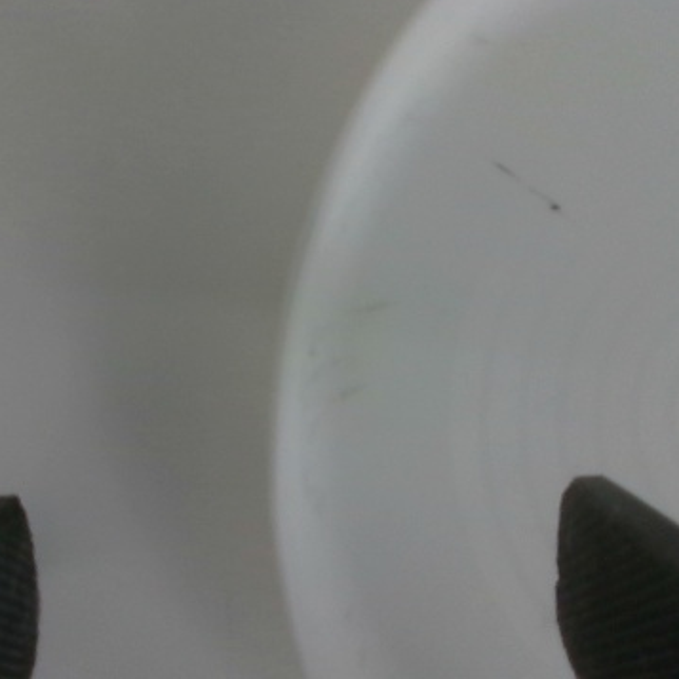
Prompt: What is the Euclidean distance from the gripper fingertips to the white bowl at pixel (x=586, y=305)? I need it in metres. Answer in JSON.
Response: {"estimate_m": 0.077}

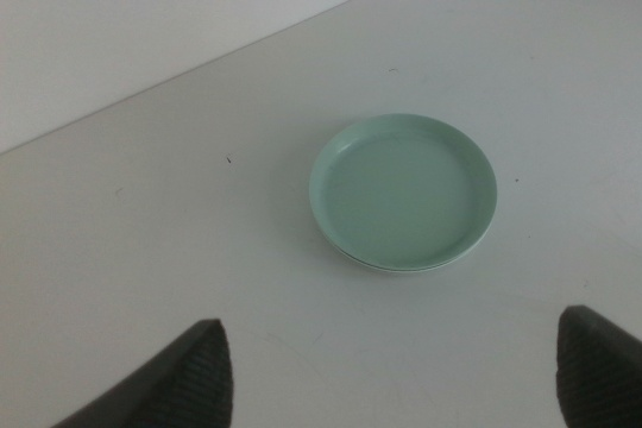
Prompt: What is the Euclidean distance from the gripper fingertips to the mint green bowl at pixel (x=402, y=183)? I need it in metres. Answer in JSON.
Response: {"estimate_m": 0.446}

